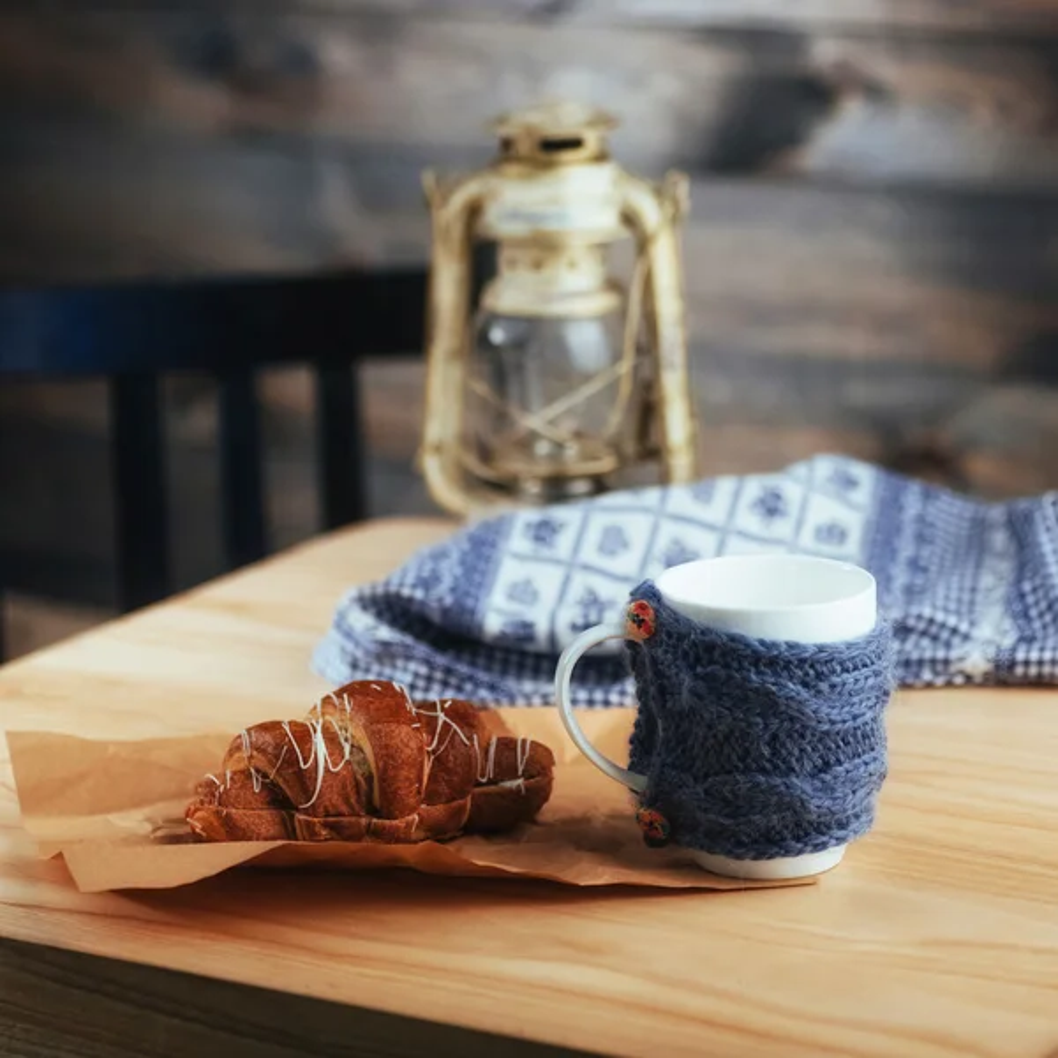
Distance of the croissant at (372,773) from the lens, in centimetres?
~101 cm
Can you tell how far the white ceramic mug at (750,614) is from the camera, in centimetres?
~98 cm
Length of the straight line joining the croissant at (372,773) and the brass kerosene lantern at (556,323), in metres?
~0.57 m
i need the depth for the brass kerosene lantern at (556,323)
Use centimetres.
~153 cm
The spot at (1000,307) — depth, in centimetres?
~176 cm
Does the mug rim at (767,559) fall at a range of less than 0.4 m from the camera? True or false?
false
